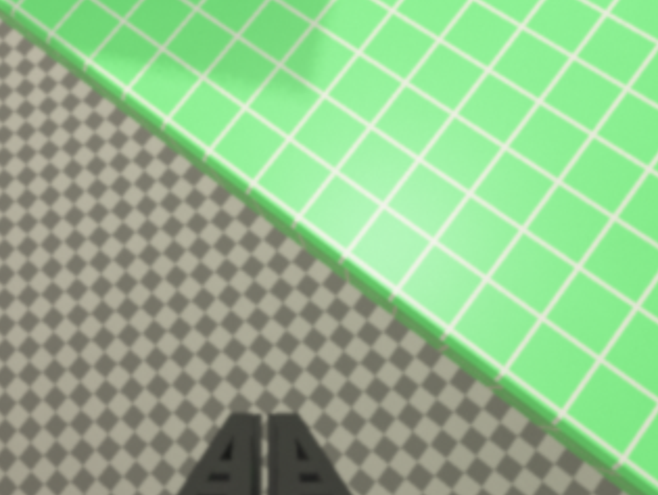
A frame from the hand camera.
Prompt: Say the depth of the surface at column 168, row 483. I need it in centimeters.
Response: 91.3 cm.

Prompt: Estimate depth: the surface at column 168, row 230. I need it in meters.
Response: 0.974 m.

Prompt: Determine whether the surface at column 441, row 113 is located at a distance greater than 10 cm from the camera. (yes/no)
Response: Yes.

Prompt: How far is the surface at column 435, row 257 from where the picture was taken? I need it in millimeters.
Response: 208 mm.

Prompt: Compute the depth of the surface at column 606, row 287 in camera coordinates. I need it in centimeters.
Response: 20.5 cm.

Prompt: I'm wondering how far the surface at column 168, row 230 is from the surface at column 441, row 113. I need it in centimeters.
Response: 79.7 cm.

